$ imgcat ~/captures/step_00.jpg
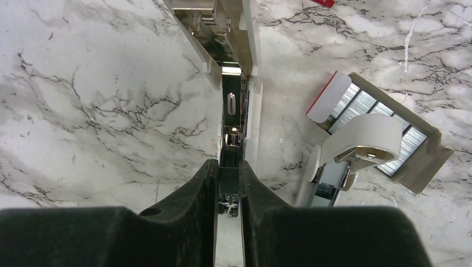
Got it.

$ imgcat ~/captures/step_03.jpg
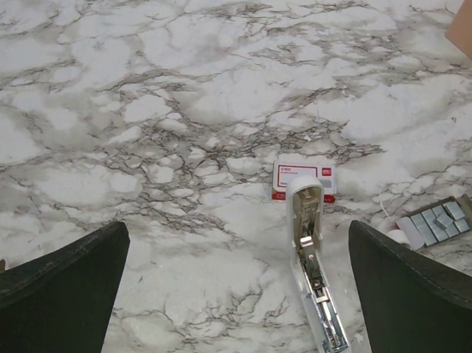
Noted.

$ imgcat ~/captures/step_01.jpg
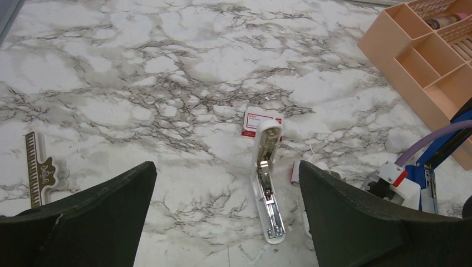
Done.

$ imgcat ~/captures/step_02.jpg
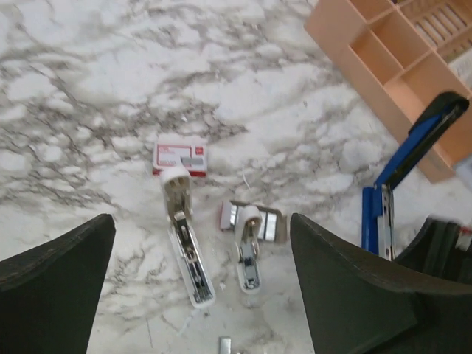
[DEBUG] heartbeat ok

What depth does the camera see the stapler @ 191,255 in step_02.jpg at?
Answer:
roughly 354 mm
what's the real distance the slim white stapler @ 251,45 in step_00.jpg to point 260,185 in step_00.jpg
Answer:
roughly 58 mm
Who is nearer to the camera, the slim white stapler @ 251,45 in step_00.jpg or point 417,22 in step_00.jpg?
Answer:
the slim white stapler @ 251,45 in step_00.jpg
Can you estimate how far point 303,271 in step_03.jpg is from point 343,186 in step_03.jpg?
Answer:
roughly 110 mm
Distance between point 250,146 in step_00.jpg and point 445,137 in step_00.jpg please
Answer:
roughly 130 mm
